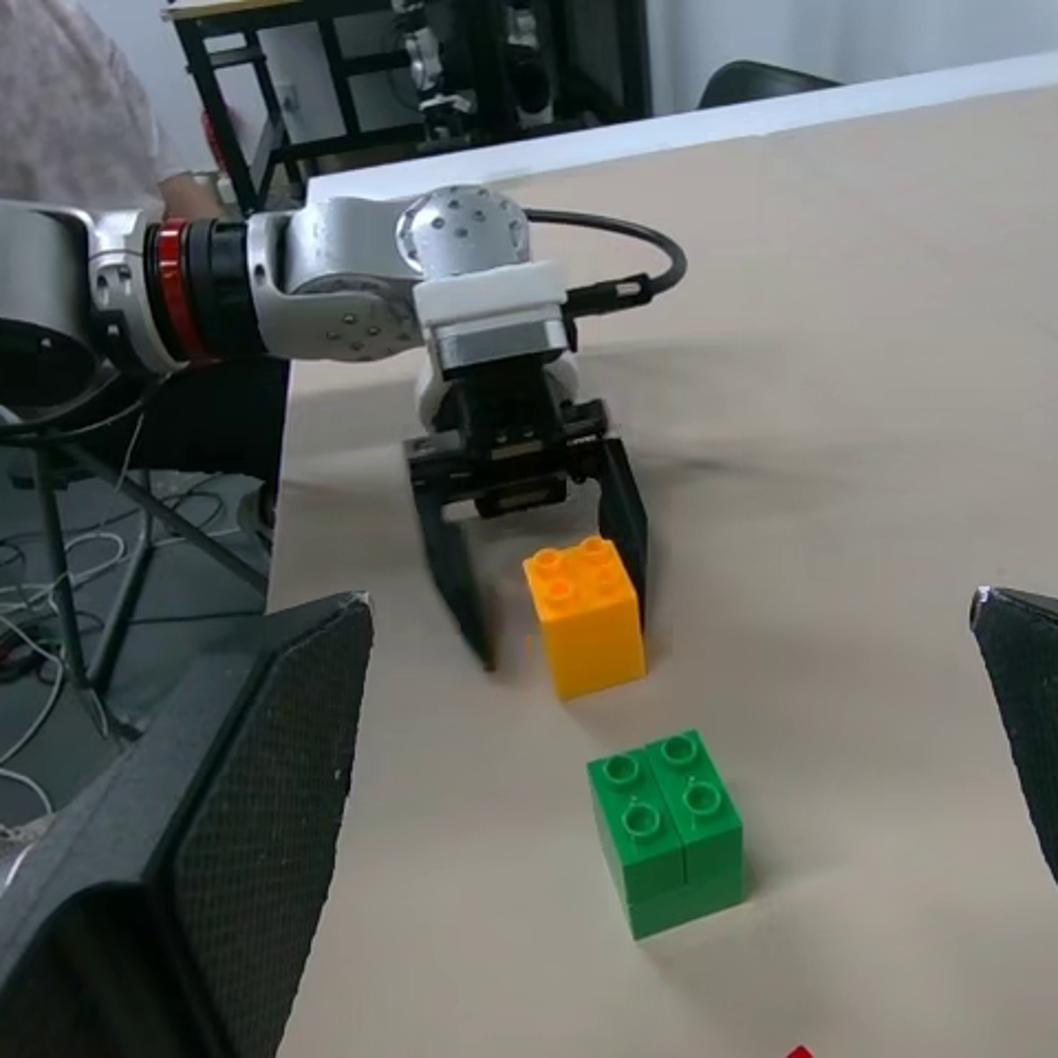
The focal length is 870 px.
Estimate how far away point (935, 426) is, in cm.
37.5
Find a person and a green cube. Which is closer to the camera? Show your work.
Person: pixel (29, 91), depth ~ 93.1 cm
Green cube: pixel (666, 834), depth ~ 20.0 cm
Comparison: 20.0 < 93.1
Closer to the camera: green cube
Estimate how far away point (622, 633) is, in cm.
27.0
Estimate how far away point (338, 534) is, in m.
0.37
